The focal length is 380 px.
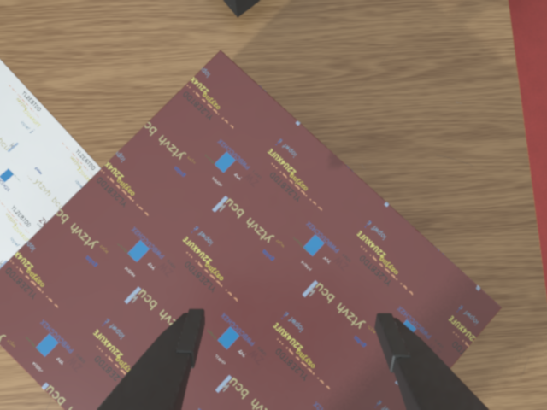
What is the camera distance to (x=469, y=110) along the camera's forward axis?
283 mm

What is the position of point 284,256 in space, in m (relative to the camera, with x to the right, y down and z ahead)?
(0.006, 0.027, 0.198)

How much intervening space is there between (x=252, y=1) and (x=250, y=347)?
0.242 meters

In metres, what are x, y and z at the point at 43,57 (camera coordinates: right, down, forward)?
(-0.172, -0.110, 0.281)

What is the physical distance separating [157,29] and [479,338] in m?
0.328

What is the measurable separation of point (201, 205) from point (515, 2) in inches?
53.62

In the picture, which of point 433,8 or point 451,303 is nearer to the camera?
point 451,303

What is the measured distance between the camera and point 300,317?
0.195 metres

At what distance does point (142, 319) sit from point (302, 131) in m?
0.130

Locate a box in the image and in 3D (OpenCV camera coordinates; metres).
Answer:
[234, 254], at (-0.020, 0.026, 0.197)

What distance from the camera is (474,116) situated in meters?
0.282

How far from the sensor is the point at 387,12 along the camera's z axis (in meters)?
0.289

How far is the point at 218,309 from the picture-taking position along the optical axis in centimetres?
19.5

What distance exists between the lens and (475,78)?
28.5 centimetres

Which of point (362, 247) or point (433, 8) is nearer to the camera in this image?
point (362, 247)

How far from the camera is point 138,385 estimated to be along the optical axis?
0.113 metres

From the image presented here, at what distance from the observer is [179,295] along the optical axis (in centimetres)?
19.5
